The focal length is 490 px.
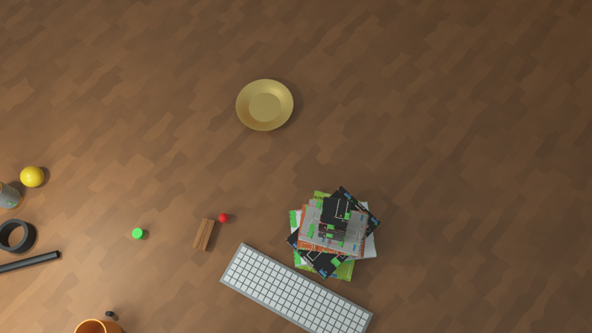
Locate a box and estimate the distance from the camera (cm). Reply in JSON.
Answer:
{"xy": [333, 219], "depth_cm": 120.6}

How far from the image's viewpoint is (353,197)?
1436 millimetres

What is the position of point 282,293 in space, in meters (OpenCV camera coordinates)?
(-0.039, 0.367, 1.400)

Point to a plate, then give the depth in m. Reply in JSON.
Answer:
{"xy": [264, 104], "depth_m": 1.621}

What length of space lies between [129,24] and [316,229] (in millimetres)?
1031

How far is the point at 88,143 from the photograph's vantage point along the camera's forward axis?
159.8 centimetres

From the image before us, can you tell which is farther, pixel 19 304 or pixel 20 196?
pixel 20 196

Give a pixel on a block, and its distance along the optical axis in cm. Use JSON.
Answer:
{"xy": [204, 234], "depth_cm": 146.0}

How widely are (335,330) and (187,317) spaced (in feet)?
1.403

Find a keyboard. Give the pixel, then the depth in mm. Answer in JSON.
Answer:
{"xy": [293, 295], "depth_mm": 1395}

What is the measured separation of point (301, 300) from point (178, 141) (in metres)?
0.646

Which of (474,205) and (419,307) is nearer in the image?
(419,307)

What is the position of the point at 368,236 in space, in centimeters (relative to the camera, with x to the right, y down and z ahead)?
(21.2, 20.4, 142.1)

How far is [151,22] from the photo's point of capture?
5.755 feet

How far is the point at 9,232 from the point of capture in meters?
1.498

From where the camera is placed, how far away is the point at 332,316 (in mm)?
1371

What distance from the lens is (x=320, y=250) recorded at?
1371mm

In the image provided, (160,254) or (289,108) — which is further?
(289,108)

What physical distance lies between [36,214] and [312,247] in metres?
0.876

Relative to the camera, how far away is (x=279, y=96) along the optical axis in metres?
1.626

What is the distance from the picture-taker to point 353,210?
1409 mm
